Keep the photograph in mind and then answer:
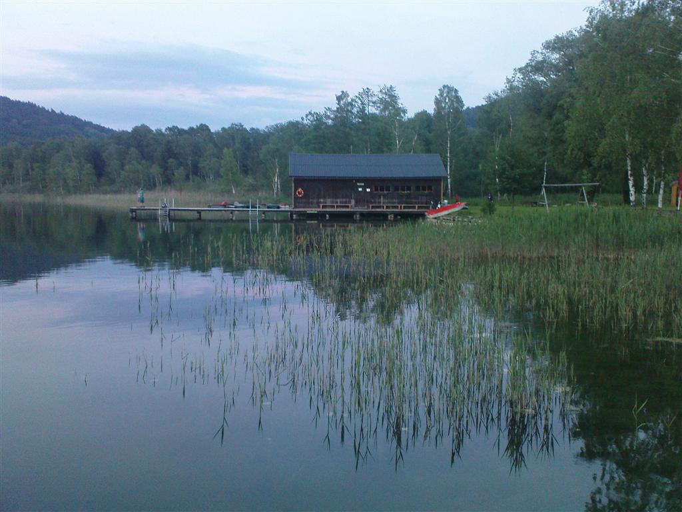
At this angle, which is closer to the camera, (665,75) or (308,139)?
(665,75)

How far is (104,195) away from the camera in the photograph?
70.8 metres

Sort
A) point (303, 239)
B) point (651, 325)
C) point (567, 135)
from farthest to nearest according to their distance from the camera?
1. point (567, 135)
2. point (303, 239)
3. point (651, 325)

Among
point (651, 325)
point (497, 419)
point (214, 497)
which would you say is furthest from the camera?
point (651, 325)

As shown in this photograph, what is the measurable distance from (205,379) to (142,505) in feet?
9.97

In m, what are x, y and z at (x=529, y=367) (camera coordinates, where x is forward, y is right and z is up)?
(8.25, 2.42, -1.43)

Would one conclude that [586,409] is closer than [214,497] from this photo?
No

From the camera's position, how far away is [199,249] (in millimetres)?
23109

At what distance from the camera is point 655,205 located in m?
37.2

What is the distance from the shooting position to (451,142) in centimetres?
5412

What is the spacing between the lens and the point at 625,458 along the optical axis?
6020 mm

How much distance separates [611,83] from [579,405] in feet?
57.7

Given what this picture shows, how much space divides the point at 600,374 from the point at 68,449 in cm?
632

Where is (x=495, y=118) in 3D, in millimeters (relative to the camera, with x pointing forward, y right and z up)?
(56219, 13549, 12033)

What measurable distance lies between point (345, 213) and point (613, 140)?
65.7ft

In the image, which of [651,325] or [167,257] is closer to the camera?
[651,325]

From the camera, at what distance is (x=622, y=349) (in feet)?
30.4

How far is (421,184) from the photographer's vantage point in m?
41.7

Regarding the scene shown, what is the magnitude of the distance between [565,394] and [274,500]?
370cm

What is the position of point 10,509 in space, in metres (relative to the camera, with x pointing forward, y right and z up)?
(5.20, -2.68, -2.05)

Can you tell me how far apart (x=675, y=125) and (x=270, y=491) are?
54.6 ft

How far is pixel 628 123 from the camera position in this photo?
69.1 feet

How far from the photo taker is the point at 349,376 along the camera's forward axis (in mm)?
8031
